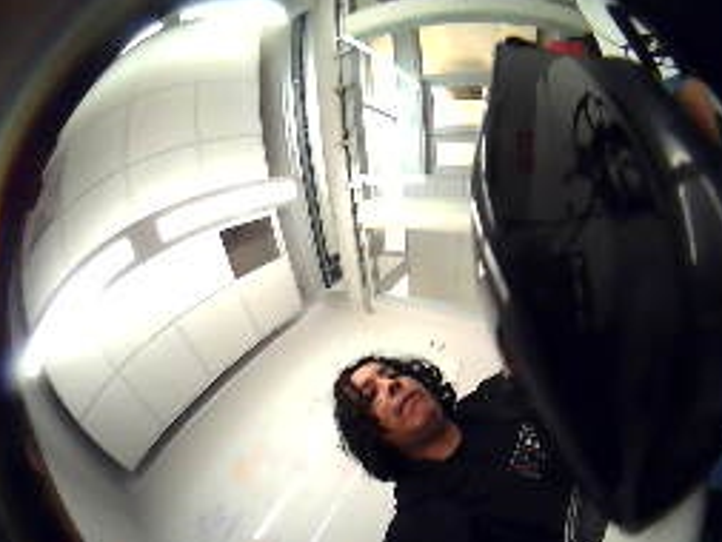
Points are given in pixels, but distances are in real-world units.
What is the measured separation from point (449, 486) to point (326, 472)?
1.073 meters

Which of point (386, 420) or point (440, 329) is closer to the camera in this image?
point (386, 420)

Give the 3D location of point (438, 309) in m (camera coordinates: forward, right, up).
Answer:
(1.959, 0.729, -0.348)

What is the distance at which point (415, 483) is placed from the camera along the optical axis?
0.860 feet

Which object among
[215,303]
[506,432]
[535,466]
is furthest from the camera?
[215,303]

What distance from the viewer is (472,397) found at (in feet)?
1.287

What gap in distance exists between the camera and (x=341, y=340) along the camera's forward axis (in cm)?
196.7

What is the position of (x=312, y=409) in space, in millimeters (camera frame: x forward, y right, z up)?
(1303, -375, -931)

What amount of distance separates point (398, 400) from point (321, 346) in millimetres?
1711

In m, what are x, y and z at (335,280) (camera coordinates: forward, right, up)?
(3.009, -0.351, -0.129)

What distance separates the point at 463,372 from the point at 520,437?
50.17 inches

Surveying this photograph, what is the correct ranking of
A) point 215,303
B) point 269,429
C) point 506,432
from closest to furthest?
point 506,432, point 269,429, point 215,303

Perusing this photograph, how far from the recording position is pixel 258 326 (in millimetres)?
2020

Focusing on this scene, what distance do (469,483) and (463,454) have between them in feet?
0.212

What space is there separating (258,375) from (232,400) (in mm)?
322

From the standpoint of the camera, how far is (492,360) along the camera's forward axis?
1363 millimetres

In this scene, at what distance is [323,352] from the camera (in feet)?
6.082

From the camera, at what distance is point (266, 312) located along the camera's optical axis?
2102 millimetres

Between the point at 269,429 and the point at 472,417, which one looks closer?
the point at 472,417

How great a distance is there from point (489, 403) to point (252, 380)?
1.934 meters

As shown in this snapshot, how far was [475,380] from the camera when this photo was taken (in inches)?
48.93

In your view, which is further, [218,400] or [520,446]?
[218,400]

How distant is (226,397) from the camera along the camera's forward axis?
4.980ft
